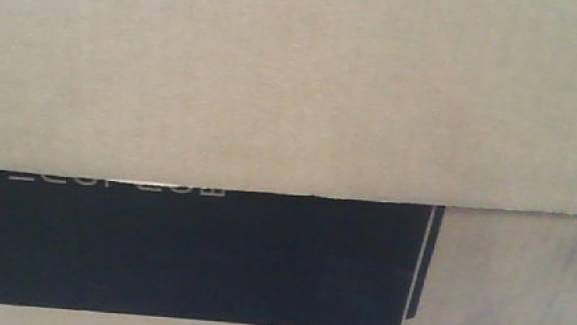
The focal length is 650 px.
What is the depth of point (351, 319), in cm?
28.0
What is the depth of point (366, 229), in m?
0.256
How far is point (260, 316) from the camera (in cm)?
28.3
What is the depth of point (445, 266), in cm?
26.3
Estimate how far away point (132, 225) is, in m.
0.261
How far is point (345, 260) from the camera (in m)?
0.264
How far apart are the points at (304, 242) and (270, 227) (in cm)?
1.5
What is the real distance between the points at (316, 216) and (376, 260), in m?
0.032
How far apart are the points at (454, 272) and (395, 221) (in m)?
0.037
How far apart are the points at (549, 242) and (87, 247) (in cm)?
18.5
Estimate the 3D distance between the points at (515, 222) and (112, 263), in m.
0.162
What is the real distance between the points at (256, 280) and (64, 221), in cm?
8.3
